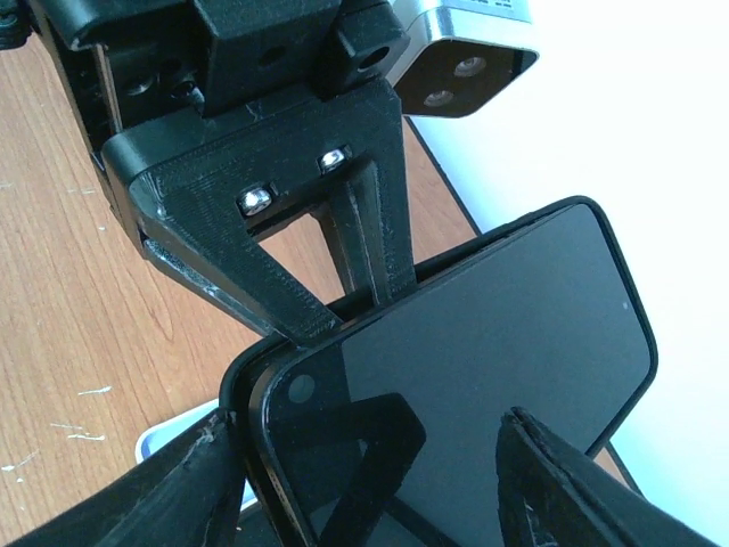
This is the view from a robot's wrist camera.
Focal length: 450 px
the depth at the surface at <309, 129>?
About 101 millimeters.

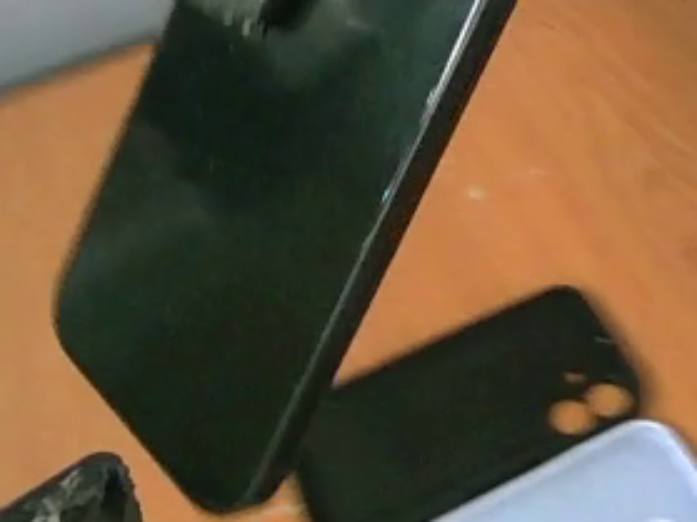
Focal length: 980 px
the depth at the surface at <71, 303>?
About 207 millimeters.

